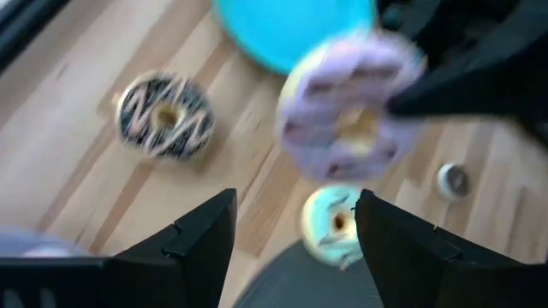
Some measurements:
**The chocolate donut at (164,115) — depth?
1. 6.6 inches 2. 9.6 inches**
2

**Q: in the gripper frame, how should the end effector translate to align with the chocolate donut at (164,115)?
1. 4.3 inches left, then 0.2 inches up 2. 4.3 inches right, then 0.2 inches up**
1

